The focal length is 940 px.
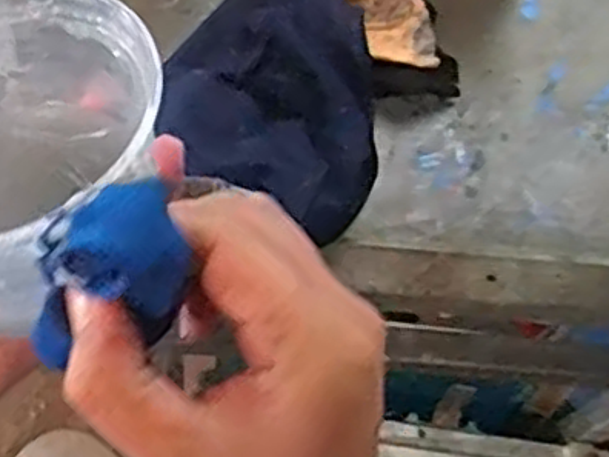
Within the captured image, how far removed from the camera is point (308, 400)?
0.799 ft

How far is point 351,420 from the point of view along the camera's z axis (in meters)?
0.250

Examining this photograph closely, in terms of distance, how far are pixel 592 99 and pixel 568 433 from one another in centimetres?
36.4

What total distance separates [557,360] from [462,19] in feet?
0.866

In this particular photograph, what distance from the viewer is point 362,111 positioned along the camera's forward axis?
0.640 meters

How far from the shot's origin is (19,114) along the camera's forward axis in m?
0.352

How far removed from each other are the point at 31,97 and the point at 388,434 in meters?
0.631

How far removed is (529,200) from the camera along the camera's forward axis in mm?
669

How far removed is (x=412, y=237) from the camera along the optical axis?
63.5cm

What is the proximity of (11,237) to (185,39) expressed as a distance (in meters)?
0.447

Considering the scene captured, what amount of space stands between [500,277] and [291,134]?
0.602ft

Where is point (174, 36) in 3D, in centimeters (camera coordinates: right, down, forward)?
(-9.7, -14.3, 69.1)

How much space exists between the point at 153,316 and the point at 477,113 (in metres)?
0.478

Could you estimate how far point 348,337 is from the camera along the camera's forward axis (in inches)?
9.79

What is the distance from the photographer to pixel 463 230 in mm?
649

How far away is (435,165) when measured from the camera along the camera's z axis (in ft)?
2.168

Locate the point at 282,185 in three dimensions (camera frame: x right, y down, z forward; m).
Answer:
(-0.015, -0.028, 0.619)

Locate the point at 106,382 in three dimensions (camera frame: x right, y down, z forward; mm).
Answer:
(-51, 40, 239)
